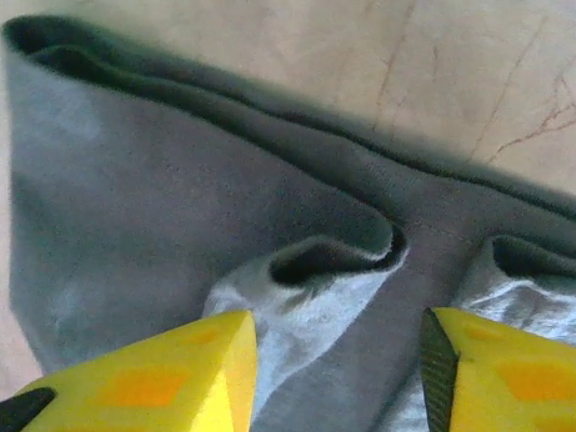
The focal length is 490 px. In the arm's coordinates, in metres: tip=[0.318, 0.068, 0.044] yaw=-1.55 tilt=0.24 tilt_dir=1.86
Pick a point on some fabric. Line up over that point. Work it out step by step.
Fabric: at (322, 260)
Spot straight below the gripper: (353, 279)
Offset right in the picture: about -0.007 m
Offset up in the picture: about 0.003 m
Picture right, in the arm's axes = (cos(yaw), sin(yaw)) = (cos(-1.55), sin(-1.55)) = (0.021, -1.000)
Picture up, in the arm's axes = (-sin(yaw), cos(yaw)) = (1.000, 0.021)
Move = offset right * picture right + offset up * picture up = -0.007 * (0.021, -1.000) + 0.003 * (1.000, 0.021) = (0.003, 0.007) m
Target = tip + move = (0.318, 0.068) + (0.003, 0.007) = (0.321, 0.075) m
Distance to move = sqrt(0.003^2 + 0.007^2) = 0.008 m
Lined up before the move (within 0.02 m)? 0.008 < 0.02, so yes
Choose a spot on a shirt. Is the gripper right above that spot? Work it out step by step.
Shirt: at (250, 109)
Spot straight below the gripper: (353, 279)
Offset right in the picture: about -0.025 m
Offset up in the picture: about 0.032 m
Picture right, in the arm's axes = (cos(yaw), sin(yaw)) = (cos(-1.55), sin(-1.55)) = (0.021, -1.000)
Picture up, in the arm's axes = (-sin(yaw), cos(yaw)) = (1.000, 0.021)
Move = offset right * picture right + offset up * picture up = -0.025 * (0.021, -1.000) + 0.032 * (1.000, 0.021) = (0.031, 0.026) m
Target = tip + move = (0.318, 0.068) + (0.031, 0.026) = (0.349, 0.094) m
Distance to move = sqrt(0.031^2 + 0.026^2) = 0.040 m
Lined up (within 0.02 m)? 0.040 >= 0.02, so no
